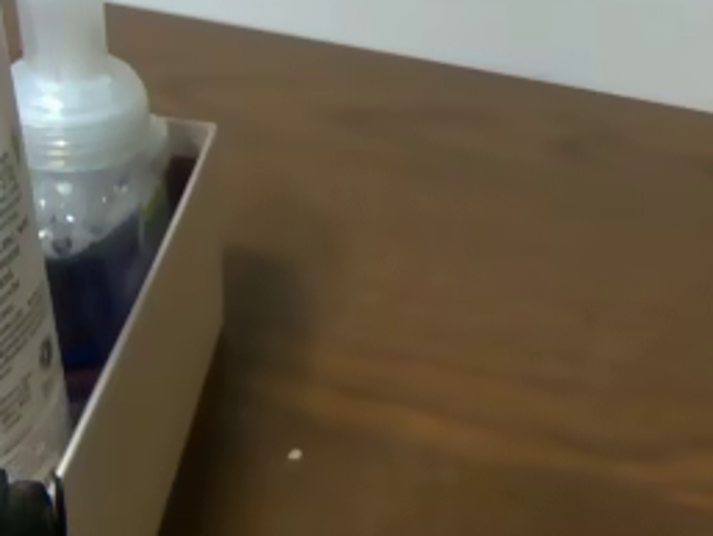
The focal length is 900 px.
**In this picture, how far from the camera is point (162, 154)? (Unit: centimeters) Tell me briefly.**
The estimated depth of point (162, 154) from the camera is 30.7 cm.

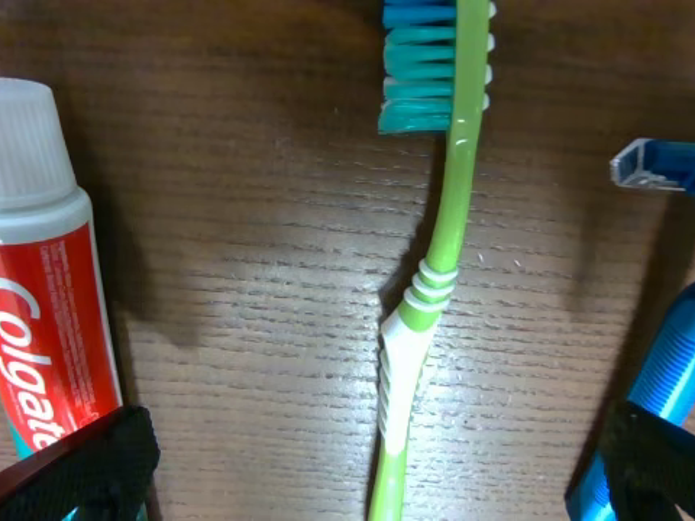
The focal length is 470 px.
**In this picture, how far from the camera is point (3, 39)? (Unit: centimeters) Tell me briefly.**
The estimated depth of point (3, 39) from the camera is 8.5 cm.

